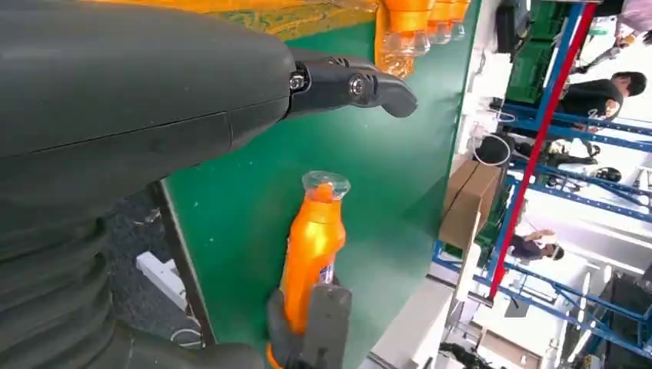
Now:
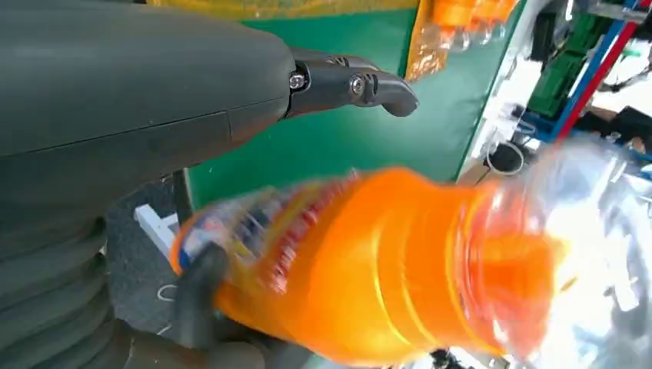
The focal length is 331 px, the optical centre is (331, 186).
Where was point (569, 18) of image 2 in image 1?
[529, 8]
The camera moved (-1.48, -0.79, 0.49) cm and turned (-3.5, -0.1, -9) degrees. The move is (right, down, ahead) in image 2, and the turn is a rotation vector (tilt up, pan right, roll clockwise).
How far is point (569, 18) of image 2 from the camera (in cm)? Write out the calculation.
In image 1: (529, 8)
Lens distortion: small
With the camera's turn undone = (529, 8) rotated by (3.5, 0.1, 9) degrees = (564, 16)
Parallax in x = 564 - 569 = -5 px, too small to triangulate
Depth by eye ≈ 80.8 cm
